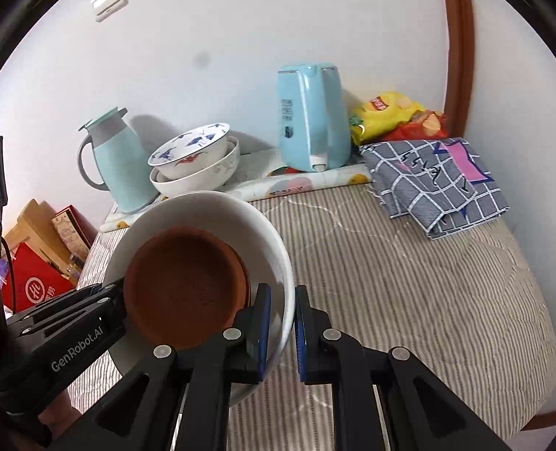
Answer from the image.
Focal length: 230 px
- 3D dist the spot at pixel [107, 180] to the brown bowl @ [186, 283]: 17 inches.
- viewer distance to the white bowl @ [211, 210]: 5 inches.
- measured depth of the folded checked cloth @ [438, 181]: 12 inches.
- the spot at pixel [107, 180] depth (from camera): 15 inches.
- deeper of the brown bowl @ [186, 283] and the spot at pixel [247, 352]: The brown bowl @ [186, 283].
